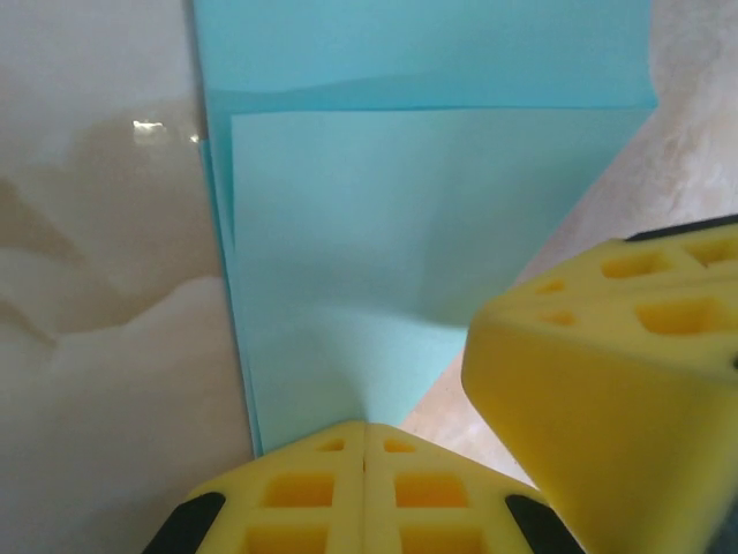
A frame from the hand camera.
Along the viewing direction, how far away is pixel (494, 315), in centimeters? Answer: Pixel (494, 315) sits about 7.2cm away.
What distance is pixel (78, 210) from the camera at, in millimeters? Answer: Roughly 54mm from the viewpoint.
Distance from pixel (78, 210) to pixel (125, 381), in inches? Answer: About 1.0in.
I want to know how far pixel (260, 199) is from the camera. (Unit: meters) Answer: Somewhere near 0.067m.
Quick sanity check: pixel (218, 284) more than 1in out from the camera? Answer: Yep.
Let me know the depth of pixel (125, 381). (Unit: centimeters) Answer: 6.3cm, roughly.
